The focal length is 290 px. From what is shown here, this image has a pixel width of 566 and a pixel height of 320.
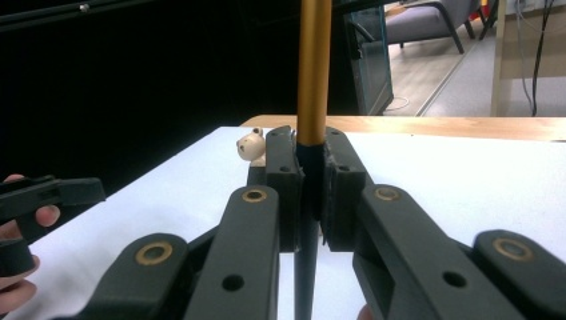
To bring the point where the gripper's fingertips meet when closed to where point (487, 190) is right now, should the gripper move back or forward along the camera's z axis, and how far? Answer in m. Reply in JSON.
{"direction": "forward", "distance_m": 0.154}

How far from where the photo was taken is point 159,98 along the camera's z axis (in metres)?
1.177

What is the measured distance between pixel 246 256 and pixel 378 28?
202.2 centimetres

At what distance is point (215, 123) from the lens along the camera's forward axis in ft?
4.622

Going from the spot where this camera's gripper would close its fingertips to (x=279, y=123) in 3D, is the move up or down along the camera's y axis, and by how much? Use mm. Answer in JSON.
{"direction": "up", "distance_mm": 82}

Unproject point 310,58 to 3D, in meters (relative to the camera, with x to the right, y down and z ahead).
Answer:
(0.008, -0.030, 0.084)

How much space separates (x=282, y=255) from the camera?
26.6 cm

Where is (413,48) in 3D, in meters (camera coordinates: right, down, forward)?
(1.571, -1.341, 3.478)

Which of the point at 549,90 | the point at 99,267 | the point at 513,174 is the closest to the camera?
the point at 513,174

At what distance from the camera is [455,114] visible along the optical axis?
1.813m

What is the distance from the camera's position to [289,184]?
3.19 inches

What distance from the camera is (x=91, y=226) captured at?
0.413 metres

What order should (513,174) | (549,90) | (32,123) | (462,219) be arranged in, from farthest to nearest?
1. (549,90)
2. (32,123)
3. (513,174)
4. (462,219)

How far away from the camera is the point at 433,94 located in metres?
2.176

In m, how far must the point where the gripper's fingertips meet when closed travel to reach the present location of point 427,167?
0.256

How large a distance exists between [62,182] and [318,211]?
0.927 ft

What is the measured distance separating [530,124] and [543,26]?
41.89 inches

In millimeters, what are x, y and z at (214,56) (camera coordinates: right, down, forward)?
(-324, -488, 1370)

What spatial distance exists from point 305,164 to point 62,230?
484mm

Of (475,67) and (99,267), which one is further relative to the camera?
(475,67)

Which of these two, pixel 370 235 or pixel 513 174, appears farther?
pixel 513 174

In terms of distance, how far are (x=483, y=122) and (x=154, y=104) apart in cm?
111.5

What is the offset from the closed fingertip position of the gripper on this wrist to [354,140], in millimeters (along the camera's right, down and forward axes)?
(94, -34, 304)

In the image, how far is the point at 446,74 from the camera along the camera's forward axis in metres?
2.451

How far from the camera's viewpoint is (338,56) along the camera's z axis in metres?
1.455

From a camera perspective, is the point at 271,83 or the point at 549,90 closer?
the point at 271,83

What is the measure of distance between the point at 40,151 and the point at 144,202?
28.37 inches
